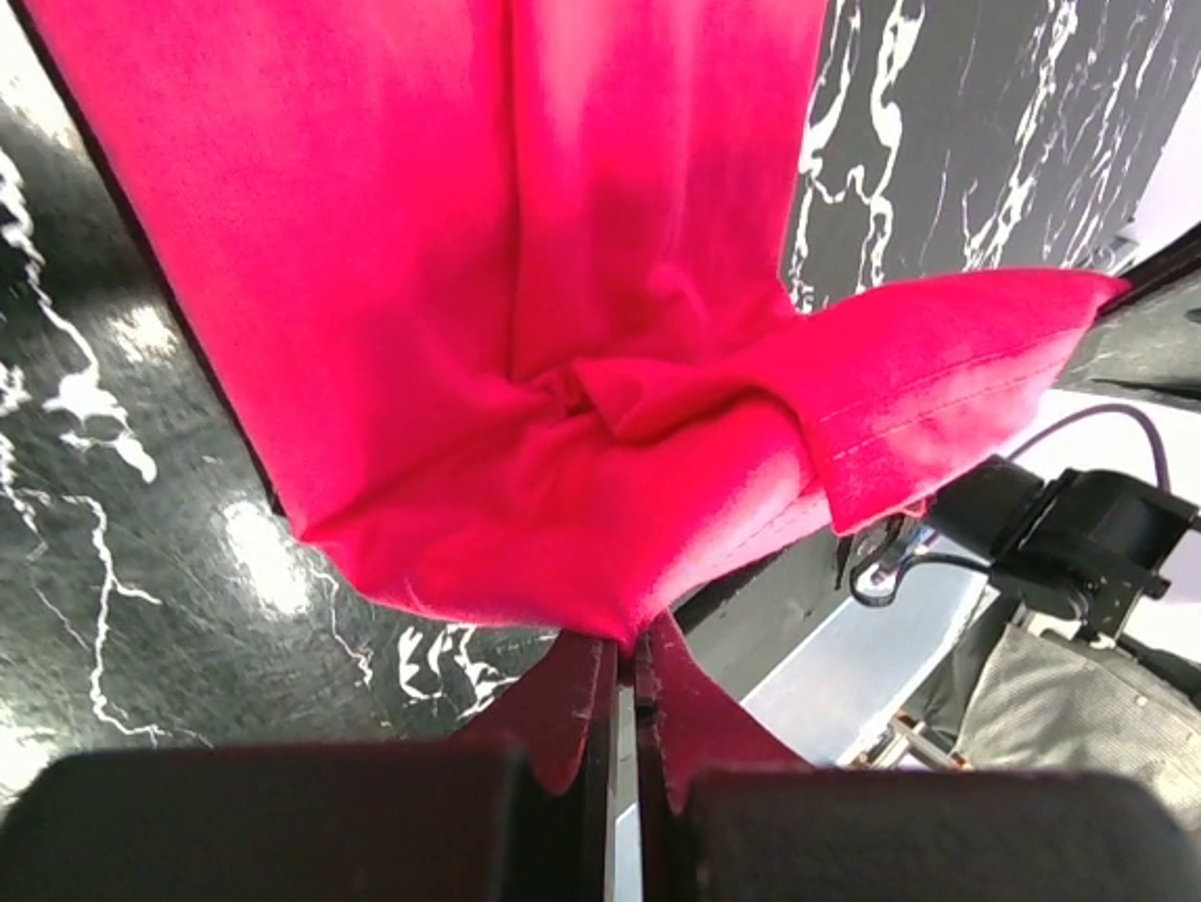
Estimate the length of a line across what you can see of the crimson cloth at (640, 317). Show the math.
True size ≈ 20.3 cm
Opposite edges: (187, 317), (1093, 317)
Apparent size = 1093 - 187 = 906 px
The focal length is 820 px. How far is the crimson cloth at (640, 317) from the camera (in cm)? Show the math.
Distance = focal length · true size / apparent size = 820 · 20.3 / 906 = 18.4 cm
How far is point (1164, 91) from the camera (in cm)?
50.2
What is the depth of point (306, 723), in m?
0.233
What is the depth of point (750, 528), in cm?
16.5
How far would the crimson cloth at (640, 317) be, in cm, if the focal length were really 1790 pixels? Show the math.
Distance = focal length · true size / apparent size = 1790 · 20.3 / 906 = 40.1 cm
